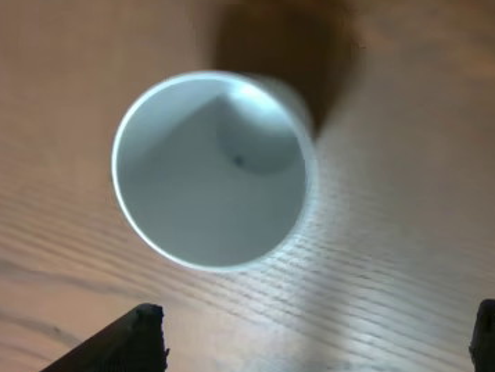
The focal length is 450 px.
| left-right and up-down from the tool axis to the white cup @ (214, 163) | 5 centimetres to the left / 3 centimetres down |
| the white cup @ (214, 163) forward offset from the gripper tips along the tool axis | 15 centimetres |
